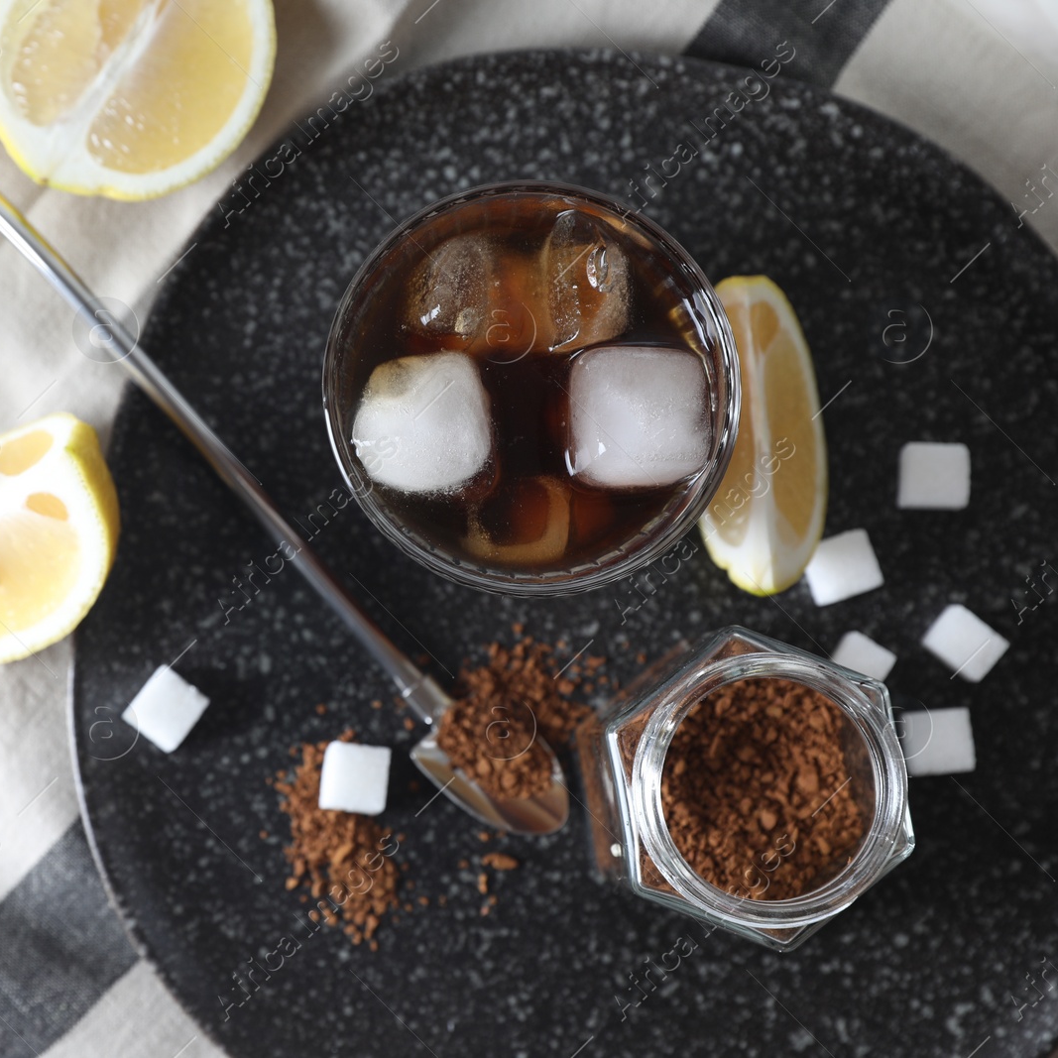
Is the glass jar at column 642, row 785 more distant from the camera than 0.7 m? no
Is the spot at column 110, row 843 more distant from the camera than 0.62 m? no
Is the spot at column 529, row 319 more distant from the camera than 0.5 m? no
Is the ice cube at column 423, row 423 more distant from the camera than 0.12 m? yes
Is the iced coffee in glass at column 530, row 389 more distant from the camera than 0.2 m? yes
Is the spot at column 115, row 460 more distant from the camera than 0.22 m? yes
